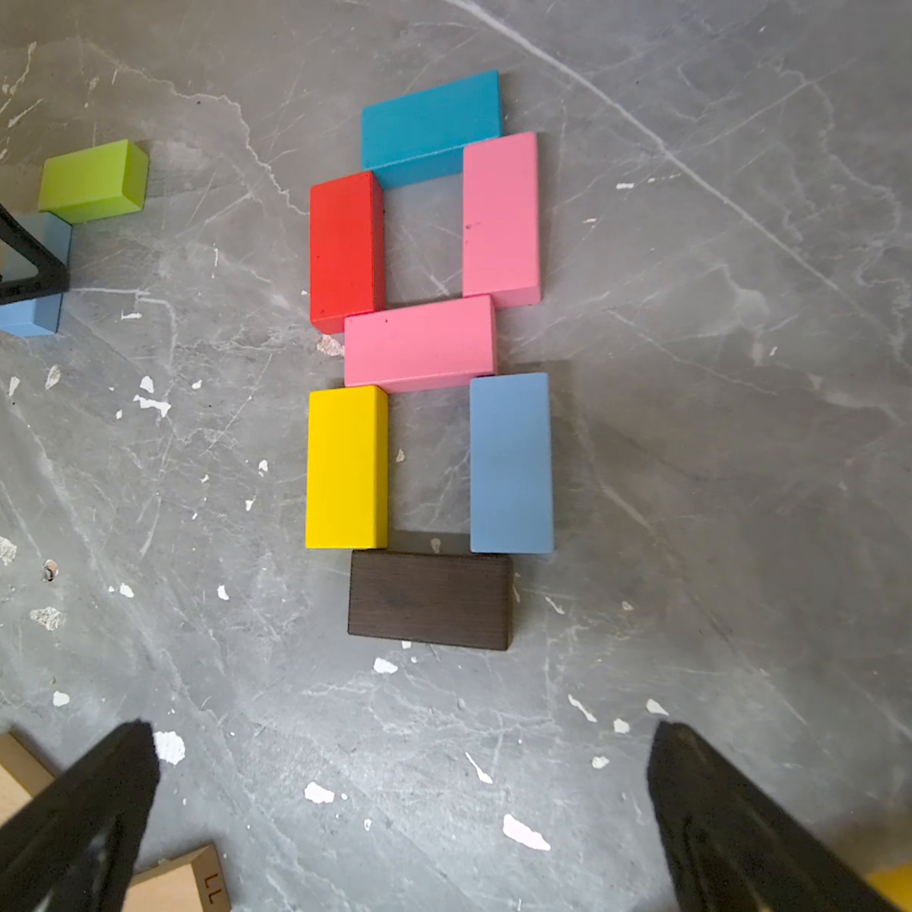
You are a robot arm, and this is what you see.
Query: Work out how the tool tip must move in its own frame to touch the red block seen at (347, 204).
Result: left 20 mm / up 81 mm / forward 177 mm
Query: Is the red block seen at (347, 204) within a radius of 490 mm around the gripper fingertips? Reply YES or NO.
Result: YES
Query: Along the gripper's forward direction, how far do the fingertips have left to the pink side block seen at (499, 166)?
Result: 164 mm
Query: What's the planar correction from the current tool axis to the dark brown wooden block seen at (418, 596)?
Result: right 9 mm / down 37 mm
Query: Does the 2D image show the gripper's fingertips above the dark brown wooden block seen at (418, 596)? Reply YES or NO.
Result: NO
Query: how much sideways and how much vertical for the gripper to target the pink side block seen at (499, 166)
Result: right 40 mm / up 93 mm
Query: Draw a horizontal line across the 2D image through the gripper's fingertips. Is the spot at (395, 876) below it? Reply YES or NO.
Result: YES
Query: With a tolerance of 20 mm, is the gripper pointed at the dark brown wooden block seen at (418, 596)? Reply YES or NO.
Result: NO
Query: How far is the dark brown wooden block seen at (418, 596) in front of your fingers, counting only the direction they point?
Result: 83 mm
